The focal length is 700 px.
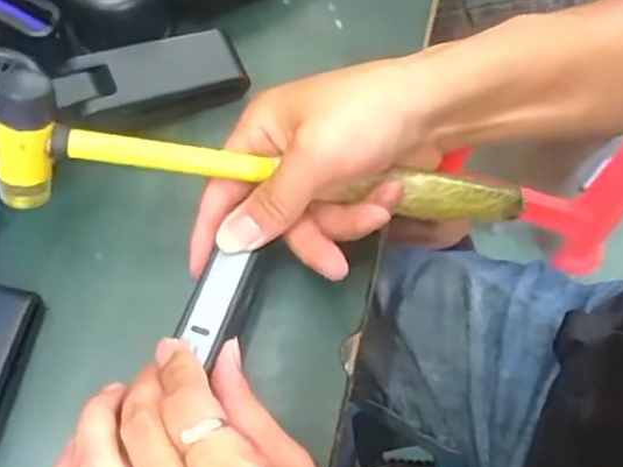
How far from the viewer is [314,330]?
0.37 metres

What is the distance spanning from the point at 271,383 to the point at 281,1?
0.822ft

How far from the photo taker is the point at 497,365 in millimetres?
553

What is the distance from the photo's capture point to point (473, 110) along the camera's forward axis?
342 millimetres

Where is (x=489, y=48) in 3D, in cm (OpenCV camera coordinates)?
(8.5, -8.9, 34.1)

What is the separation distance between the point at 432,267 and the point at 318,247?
0.28 m

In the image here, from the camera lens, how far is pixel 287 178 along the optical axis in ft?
1.04

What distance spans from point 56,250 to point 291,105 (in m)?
0.15

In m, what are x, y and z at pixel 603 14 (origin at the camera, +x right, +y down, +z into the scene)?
(0.148, -0.111, 0.363)

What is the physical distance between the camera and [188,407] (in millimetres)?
263

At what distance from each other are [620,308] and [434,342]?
142mm

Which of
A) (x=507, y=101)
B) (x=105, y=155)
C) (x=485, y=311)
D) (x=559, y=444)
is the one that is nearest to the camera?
(x=105, y=155)

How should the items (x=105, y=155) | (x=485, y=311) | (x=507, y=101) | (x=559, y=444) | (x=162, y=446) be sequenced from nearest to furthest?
1. (x=162, y=446)
2. (x=105, y=155)
3. (x=507, y=101)
4. (x=559, y=444)
5. (x=485, y=311)

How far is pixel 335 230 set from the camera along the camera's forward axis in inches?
13.69

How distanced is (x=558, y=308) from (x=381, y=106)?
1.068 ft

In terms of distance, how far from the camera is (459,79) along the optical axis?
33.1 centimetres

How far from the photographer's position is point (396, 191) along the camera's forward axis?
1.124ft

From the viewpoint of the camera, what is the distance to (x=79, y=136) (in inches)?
12.12

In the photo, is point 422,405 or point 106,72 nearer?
point 106,72

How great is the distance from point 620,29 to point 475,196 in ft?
0.36

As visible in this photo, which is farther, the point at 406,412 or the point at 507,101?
the point at 406,412

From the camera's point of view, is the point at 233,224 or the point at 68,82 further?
the point at 68,82

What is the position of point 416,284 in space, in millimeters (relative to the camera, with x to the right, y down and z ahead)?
(88, 44, 596)
